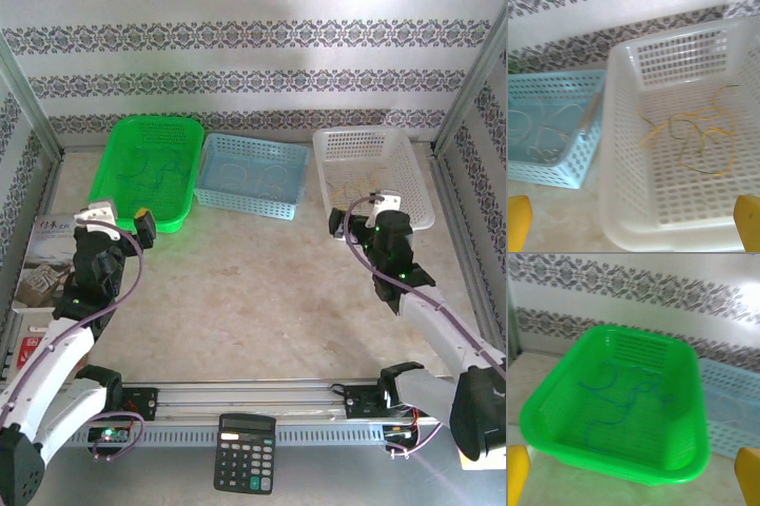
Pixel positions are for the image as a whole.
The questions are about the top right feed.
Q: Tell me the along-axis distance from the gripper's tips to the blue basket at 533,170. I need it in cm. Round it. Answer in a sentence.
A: In the gripper's forward direction, the gap from the tips to the blue basket at 533,170 measures 16 centimeters.
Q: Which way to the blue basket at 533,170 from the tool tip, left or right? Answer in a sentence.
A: To line up with the blue basket at 533,170, the gripper must shift left.
